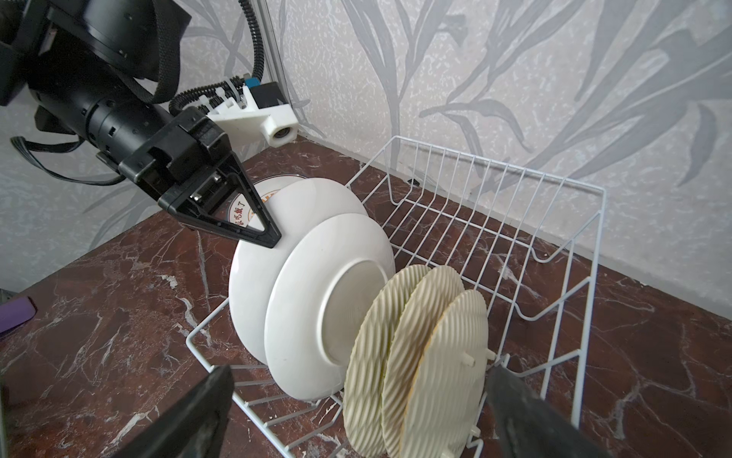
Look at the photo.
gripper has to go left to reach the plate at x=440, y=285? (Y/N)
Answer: N.
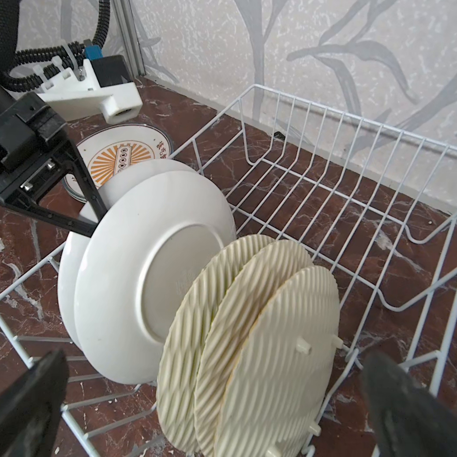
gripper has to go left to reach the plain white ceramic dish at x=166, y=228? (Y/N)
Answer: Y.
